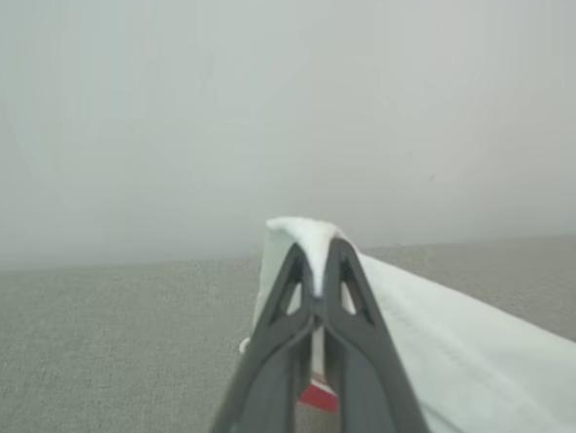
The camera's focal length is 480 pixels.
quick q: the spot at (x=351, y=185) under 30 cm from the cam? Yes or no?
No

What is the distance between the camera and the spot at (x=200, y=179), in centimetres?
~52.0 cm

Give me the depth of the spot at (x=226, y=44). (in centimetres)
~46.6 cm

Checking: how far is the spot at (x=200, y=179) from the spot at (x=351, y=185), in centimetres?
~17.1 cm

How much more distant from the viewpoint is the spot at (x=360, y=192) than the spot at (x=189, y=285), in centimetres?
~18.8 cm

